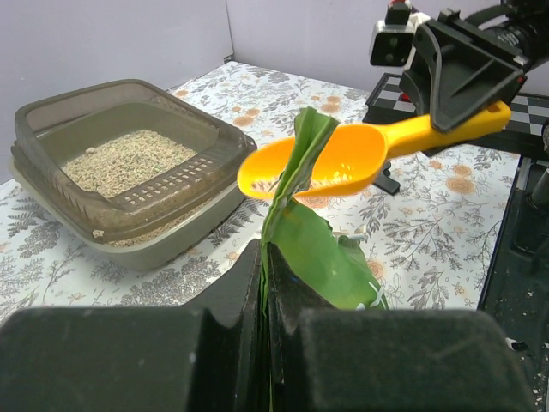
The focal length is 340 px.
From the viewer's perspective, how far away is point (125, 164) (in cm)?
53.9

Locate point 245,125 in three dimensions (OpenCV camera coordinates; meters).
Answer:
(-0.043, -0.164, 0.663)

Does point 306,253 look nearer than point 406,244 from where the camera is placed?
Yes

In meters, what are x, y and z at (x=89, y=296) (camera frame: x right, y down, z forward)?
(-0.211, 0.103, 0.395)

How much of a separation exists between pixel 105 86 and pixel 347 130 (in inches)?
18.98

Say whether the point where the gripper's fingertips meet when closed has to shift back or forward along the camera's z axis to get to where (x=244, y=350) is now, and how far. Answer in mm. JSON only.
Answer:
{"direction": "back", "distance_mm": 100}

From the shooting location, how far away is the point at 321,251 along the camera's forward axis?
7.00 inches

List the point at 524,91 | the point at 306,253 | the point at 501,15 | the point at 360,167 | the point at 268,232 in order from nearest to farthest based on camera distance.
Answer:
the point at 268,232 < the point at 306,253 < the point at 360,167 < the point at 501,15 < the point at 524,91

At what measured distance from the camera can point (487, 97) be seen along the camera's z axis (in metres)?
0.260

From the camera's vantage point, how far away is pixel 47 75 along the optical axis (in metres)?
0.604

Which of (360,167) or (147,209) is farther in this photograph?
(147,209)

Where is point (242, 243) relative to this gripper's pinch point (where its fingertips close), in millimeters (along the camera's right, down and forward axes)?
(-32, 27, 294)

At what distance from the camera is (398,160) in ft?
1.826

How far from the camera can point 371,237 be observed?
439 mm

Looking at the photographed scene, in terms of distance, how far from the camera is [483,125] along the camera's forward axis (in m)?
0.274

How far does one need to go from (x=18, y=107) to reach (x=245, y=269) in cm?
67.4

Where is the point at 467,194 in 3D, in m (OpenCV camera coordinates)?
(0.293, -0.022, 0.488)

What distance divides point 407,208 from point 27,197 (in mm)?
589

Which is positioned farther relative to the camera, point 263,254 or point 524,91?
point 524,91

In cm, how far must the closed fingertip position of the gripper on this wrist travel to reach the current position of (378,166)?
14.6

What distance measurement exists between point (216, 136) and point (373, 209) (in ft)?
0.830

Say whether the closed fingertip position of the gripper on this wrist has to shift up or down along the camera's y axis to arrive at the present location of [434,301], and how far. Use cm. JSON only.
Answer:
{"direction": "down", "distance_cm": 8.4}

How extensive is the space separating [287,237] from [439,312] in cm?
13.4

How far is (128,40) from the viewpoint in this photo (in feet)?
2.310

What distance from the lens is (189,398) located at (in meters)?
0.029

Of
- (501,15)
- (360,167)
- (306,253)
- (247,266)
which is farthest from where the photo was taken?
(501,15)

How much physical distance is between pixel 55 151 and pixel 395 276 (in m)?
0.568
